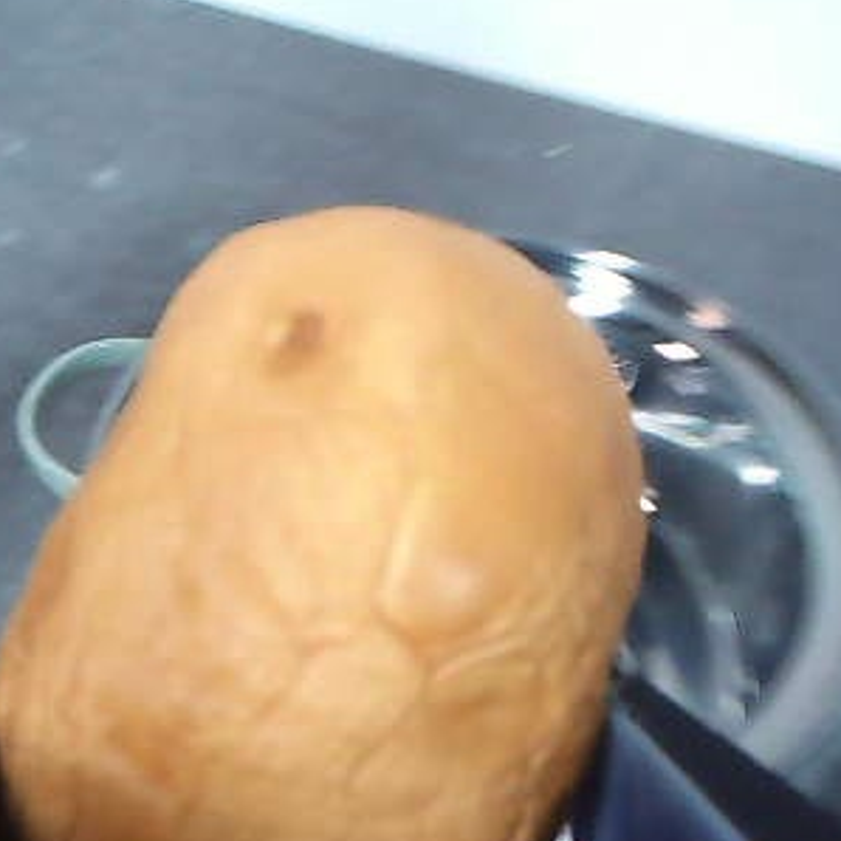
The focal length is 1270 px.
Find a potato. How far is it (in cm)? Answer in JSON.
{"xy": [294, 715], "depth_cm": 8.9}
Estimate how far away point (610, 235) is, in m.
0.674
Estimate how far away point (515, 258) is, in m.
0.113
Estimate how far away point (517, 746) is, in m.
0.095
